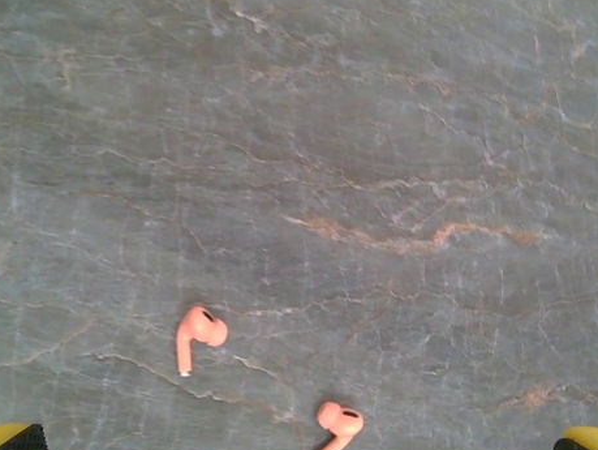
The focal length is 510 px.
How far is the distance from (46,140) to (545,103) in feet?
1.057

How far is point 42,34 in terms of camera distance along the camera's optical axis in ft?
0.853

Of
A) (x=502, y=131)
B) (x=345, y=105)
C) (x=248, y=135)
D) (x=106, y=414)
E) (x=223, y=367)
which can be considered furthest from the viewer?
(x=502, y=131)

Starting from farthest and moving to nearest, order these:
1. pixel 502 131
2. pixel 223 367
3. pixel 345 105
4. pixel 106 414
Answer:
pixel 502 131, pixel 345 105, pixel 223 367, pixel 106 414

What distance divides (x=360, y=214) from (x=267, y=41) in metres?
0.114

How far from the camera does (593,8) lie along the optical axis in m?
0.412

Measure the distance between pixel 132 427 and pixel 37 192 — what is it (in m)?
0.118

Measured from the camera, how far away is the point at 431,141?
0.325m

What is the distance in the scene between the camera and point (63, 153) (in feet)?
0.815

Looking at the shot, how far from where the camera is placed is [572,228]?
348 mm

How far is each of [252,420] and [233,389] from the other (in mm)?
18

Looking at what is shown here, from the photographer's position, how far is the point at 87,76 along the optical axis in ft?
0.861

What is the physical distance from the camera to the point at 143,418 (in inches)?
9.02

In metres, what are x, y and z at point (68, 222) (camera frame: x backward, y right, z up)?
(-0.241, -0.109, 0.001)

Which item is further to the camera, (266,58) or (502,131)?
(502,131)

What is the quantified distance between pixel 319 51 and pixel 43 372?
0.230 m

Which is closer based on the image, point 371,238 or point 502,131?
point 371,238

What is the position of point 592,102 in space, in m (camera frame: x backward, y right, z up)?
(-0.385, 0.216, 0.090)

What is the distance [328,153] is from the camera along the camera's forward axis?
0.978 feet

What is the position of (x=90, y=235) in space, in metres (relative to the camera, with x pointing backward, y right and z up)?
(-0.242, -0.099, -0.005)

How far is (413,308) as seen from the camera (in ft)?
0.954

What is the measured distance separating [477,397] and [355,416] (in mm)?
85

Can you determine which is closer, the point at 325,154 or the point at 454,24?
the point at 325,154
